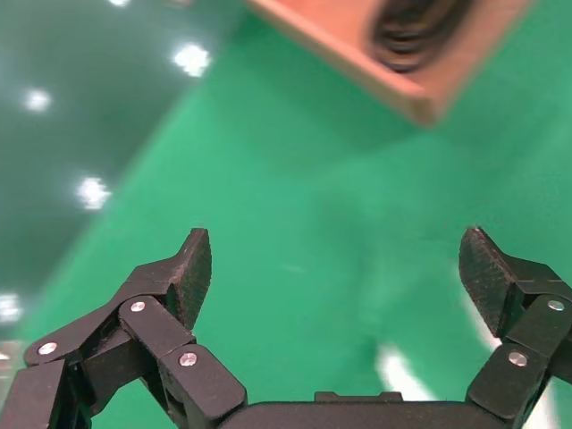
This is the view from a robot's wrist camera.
closer to camera: pixel <188, 117> or pixel <281, 408>? Answer: Pixel <281, 408>, it seems.
How far is pixel <566, 315> from me, looking through this camera in metres? A rough figure will do. Answer: Around 0.09 m.
Tell me if pixel <172, 327> is nearer to the camera than 0.041 m. (Y/N) Answer: N
Is pixel <517, 201> more remote from the camera than pixel <341, 309>? (Y/N) Answer: N
So how far away from us is pixel <477, 132> in this picture in metres? A rough figure will do. Answer: I'd say 0.25 m.
